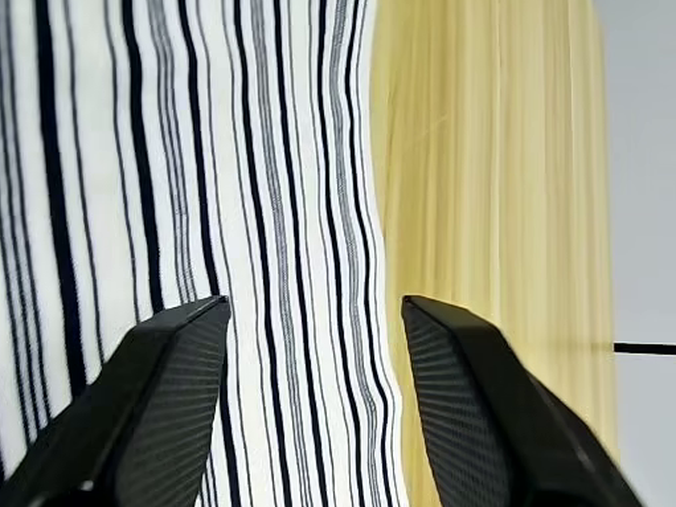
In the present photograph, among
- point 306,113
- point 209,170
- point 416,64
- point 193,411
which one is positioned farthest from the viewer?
point 416,64

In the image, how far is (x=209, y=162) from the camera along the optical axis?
0.13 metres

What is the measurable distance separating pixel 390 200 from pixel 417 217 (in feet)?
0.09

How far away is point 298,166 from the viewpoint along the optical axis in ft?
0.55

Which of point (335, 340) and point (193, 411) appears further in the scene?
point (335, 340)

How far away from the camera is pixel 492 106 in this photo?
1.090 ft

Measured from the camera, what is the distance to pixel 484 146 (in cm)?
31.4

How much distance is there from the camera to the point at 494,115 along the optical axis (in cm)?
33.3

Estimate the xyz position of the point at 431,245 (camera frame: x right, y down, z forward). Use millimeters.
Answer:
(56, -4, 241)

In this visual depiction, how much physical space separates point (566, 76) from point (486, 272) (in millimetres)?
402

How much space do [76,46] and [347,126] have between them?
0.11 m

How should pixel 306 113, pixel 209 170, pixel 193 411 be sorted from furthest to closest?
pixel 306 113 → pixel 209 170 → pixel 193 411

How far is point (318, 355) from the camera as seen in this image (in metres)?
0.17

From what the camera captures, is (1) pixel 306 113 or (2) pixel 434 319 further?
(1) pixel 306 113

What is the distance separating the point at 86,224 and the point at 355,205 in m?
0.12

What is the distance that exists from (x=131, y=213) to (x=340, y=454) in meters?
0.13

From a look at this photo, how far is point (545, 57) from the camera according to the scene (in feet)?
1.53

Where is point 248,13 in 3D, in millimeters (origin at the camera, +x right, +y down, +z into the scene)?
(-33, -86, 150)

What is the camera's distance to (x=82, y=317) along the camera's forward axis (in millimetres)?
96

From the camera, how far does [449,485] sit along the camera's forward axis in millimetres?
71

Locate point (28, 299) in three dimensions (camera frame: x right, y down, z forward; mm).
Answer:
(-69, 10, 87)

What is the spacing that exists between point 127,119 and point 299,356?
10.2 cm

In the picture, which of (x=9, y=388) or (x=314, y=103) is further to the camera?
(x=314, y=103)
